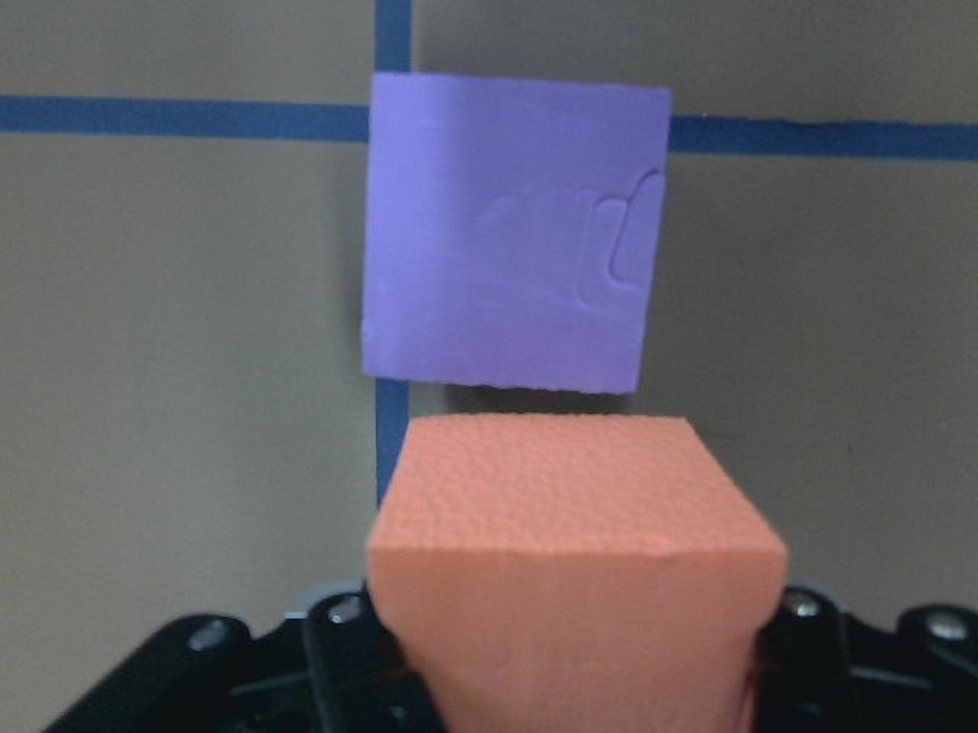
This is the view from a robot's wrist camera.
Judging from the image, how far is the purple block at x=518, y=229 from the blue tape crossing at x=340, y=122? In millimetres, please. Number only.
82

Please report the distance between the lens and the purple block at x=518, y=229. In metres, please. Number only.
0.142

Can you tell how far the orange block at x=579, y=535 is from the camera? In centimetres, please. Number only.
10.6

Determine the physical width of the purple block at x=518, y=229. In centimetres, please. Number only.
5.9

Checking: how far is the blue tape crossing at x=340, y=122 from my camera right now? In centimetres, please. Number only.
19.6

